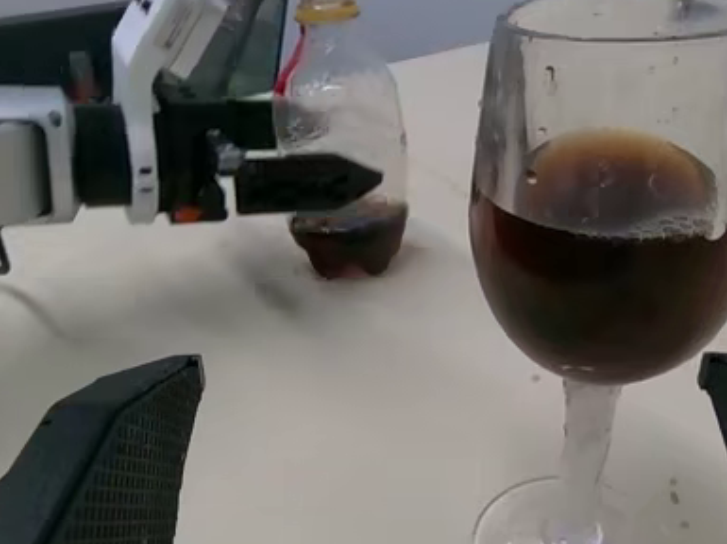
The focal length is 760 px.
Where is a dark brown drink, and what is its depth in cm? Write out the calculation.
Location: (610, 299)
Opposite edges: (519, 184), (711, 335)
Span in the image = √((711 - 519)² + (335 - 184)²) = 244 px
Real span ≈ 5.5 cm
Depth = focal length · real span / span in the image = 760 · 5.5 / 244 = 17.1 cm
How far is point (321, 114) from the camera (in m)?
0.356
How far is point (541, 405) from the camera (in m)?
0.310
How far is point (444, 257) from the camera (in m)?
0.420
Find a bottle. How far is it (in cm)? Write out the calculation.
Location: (338, 104)
Opposite edges: (279, 135), (401, 119)
Span in the image = √((401 - 279)² + (135 - 119)²) = 123 px
Real span ≈ 6.1 cm
Depth = focal length · real span / span in the image = 760 · 6.1 / 123 = 37.7 cm
